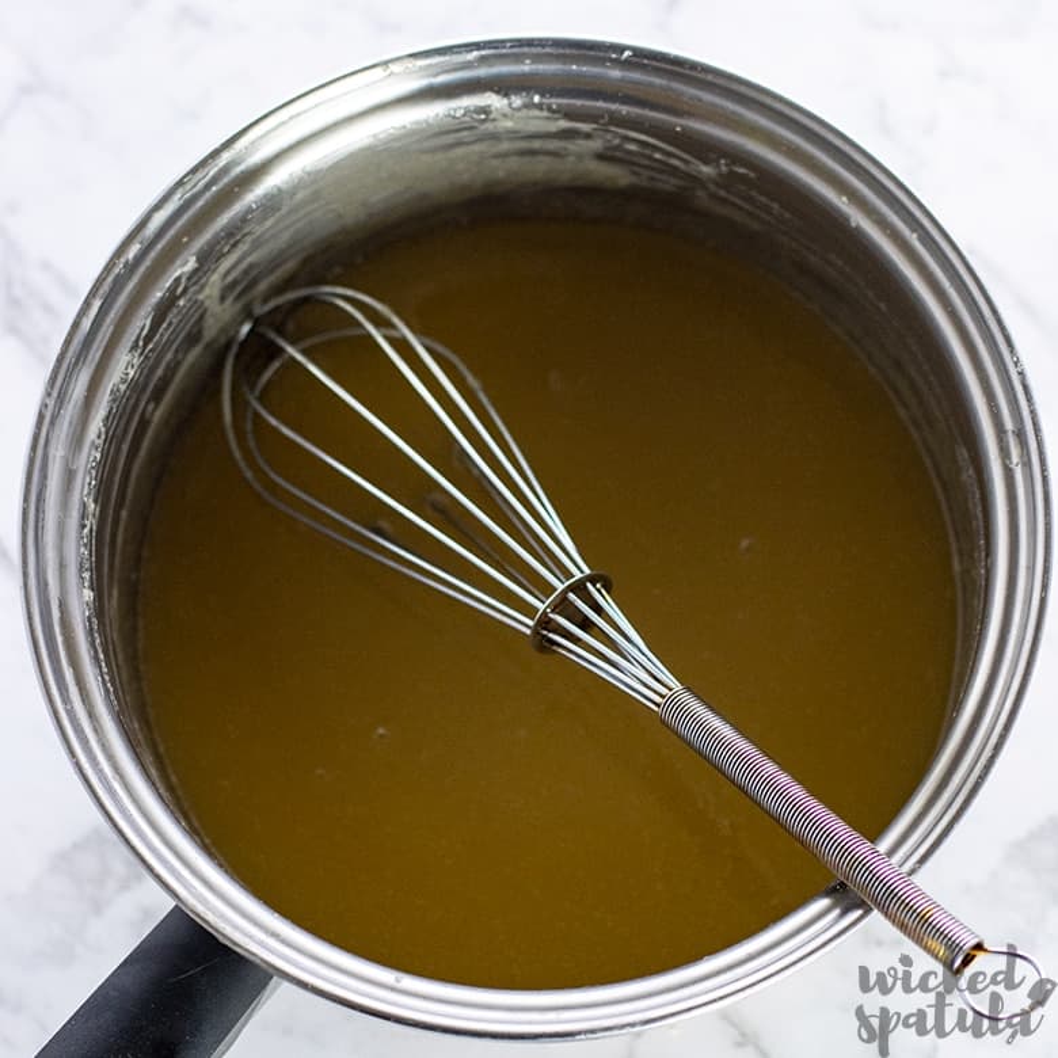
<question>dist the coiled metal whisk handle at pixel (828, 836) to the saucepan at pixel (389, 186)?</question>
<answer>Around 17.9 cm, point to point.</answer>
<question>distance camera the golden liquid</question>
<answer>Estimated at 50.2 cm.</answer>
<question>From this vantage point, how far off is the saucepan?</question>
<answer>That's 51.9 cm.</answer>
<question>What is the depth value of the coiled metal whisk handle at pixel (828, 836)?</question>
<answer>About 42.0 cm from the camera.</answer>
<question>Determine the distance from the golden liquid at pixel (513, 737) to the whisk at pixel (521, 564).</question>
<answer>3.8 cm or so.</answer>
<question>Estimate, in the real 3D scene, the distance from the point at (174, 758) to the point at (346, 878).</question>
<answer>Roughly 4.3 cm in a straight line.</answer>
